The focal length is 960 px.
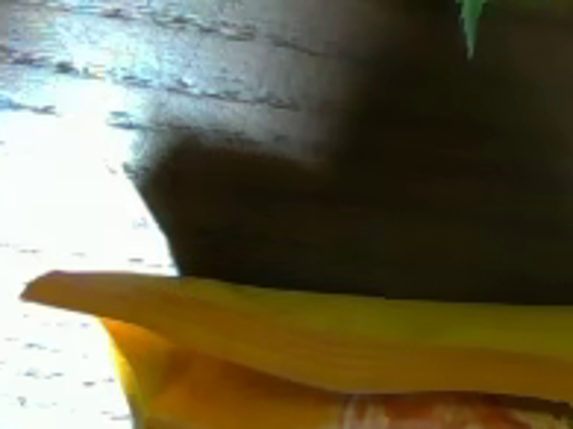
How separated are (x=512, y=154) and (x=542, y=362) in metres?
0.023

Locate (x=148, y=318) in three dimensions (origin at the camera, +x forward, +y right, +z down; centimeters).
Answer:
(9.0, -1.2, 1.0)

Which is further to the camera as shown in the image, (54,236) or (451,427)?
(54,236)

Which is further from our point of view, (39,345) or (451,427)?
(39,345)

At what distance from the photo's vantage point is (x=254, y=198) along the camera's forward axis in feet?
0.336

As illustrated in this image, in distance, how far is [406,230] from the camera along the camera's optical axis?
10.2cm

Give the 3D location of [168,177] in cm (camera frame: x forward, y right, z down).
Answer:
(10.2, -1.2, -0.4)

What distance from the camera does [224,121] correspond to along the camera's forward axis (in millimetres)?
99

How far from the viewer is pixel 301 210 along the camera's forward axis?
102 mm

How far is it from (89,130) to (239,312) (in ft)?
0.086

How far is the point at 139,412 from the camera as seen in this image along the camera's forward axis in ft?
0.289

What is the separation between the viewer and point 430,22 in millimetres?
92

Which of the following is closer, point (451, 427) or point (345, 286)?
point (451, 427)

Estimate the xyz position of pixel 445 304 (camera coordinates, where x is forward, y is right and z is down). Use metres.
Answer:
(0.095, 0.016, 0.009)

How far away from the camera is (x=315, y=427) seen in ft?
0.272

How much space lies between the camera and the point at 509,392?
3.24 inches

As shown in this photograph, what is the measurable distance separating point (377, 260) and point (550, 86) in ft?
0.086

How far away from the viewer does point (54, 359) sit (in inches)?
4.47

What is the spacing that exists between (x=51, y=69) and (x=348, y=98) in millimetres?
30

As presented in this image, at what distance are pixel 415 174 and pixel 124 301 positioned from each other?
3.2cm
